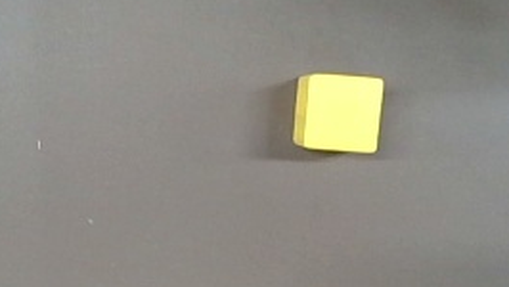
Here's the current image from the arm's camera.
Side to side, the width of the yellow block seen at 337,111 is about 0.05 meters.
